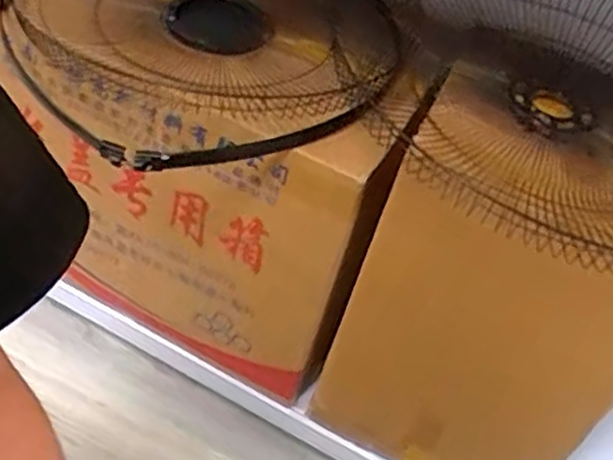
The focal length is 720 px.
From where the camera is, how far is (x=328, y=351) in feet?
3.226

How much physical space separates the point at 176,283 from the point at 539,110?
529mm

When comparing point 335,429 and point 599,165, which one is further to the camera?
point 335,429

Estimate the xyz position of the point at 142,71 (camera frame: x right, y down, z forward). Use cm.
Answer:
(-18.5, -17.8, 80.1)

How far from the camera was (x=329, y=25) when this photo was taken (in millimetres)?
991

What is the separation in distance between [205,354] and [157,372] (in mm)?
172

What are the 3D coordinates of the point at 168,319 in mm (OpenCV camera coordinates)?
(-205, 133, 1061)

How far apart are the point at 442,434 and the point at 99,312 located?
1.833 ft

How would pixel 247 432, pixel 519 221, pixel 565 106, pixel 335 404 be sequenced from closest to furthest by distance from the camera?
pixel 519 221, pixel 565 106, pixel 335 404, pixel 247 432

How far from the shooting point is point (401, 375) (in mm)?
916

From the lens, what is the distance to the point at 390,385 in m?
0.941

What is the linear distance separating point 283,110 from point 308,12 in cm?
29.1

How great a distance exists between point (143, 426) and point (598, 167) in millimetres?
813

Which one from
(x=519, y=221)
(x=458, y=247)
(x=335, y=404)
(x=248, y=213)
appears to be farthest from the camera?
(x=335, y=404)

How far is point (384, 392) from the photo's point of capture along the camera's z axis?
0.956 meters

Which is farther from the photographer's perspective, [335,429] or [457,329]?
[335,429]

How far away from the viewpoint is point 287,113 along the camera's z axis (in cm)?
78.1

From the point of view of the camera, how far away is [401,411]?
0.961 meters

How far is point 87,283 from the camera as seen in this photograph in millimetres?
1109

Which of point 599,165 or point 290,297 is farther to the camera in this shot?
point 290,297

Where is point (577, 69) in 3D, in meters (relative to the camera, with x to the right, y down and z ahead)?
(0.321, -0.191, 0.852)

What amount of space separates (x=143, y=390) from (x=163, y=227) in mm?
375

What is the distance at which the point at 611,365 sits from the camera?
2.313ft
